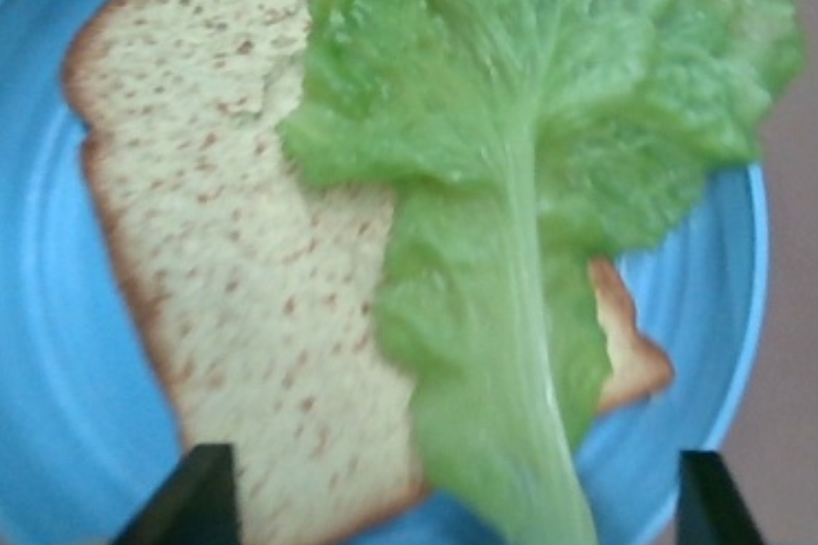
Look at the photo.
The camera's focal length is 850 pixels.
- What left/right and up/down correction puts the lettuce leaf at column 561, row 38 dead ahead of the jaws?
A. 20 millimeters right; 85 millimeters down
B. 20 millimeters left; 85 millimeters up
C. 20 millimeters right; 85 millimeters up
D. 20 millimeters left; 85 millimeters down
- C
- Say whether the arm needs to shift left or right to align with the blue plate at column 42, row 407.
A. right
B. left
- B
- What is the depth gap between the gripper fingertips and the lettuce leaf, along the approach direction only?
A. 35 millimeters
B. 22 millimeters
- A
- Is the blue plate at column 42, row 407 still farther away than 50 millimeters along the line the tool tip is pointing?
A. No
B. Yes
- A
